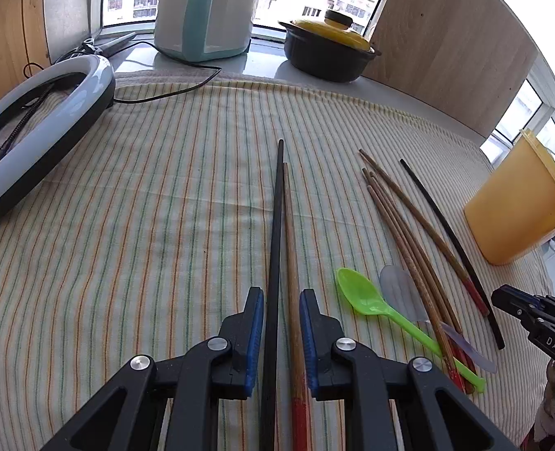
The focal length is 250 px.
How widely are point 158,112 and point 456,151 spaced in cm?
47.6

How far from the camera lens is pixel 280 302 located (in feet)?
0.475

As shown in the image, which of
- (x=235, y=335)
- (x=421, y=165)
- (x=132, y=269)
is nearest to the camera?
(x=235, y=335)

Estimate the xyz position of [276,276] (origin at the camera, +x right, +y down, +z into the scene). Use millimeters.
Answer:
(-1, 30, 151)

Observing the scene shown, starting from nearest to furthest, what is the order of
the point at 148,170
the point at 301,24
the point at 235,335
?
the point at 235,335 < the point at 148,170 < the point at 301,24

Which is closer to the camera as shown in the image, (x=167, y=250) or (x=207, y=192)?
(x=167, y=250)

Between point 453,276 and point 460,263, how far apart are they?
2.4 centimetres

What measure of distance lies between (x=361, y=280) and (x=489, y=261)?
0.202m

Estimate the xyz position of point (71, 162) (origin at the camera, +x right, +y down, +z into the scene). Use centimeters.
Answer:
(-17.3, -5.4, 15.5)

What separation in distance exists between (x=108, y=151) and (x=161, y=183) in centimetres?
6.7

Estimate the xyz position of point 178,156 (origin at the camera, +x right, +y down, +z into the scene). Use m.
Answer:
(-0.080, -0.055, 0.187)

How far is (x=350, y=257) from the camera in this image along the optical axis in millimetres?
175

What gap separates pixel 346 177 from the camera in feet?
0.735

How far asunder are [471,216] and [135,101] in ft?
1.293

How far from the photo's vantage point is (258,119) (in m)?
0.242

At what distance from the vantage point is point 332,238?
0.180 meters

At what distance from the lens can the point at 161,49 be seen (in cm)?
29.5

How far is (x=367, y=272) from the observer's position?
0.172m

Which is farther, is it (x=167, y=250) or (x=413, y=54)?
(x=413, y=54)

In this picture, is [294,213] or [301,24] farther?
[301,24]

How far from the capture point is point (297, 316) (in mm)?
141

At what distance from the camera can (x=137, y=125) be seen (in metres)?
0.198

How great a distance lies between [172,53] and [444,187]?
42.9cm
